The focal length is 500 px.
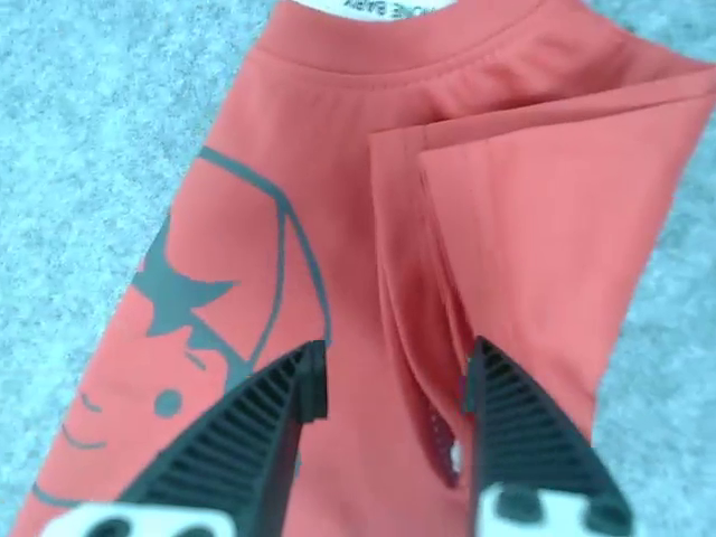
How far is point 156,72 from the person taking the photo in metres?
0.17

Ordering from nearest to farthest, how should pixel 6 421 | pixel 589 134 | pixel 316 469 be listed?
pixel 589 134
pixel 316 469
pixel 6 421

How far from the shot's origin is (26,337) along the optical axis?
0.18m

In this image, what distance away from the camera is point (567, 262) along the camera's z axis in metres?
0.14

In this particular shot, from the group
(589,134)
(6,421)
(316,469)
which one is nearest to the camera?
(589,134)

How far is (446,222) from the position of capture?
5.60 inches

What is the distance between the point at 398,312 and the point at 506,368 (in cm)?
3.7

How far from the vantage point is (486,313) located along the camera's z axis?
0.463 ft

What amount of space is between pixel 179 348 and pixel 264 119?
8.0 centimetres

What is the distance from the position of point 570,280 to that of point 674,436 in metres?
0.06

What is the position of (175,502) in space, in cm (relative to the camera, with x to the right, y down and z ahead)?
(-2.8, 3.6, 7.9)

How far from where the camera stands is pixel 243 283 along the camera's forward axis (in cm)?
16.3

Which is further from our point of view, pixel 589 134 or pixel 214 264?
pixel 214 264

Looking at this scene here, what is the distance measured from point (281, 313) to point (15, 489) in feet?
0.39

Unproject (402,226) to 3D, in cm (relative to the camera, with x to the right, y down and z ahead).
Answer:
(1.3, -1.2, 14.4)

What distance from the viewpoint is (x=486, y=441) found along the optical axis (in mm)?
92

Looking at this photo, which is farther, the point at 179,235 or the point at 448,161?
the point at 179,235

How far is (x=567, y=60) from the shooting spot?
0.15 meters

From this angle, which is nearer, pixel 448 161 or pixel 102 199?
pixel 448 161

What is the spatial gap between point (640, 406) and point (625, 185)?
0.210 feet

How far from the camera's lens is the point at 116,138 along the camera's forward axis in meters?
0.17

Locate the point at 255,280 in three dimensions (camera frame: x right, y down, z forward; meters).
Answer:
(-0.033, 0.003, 0.162)
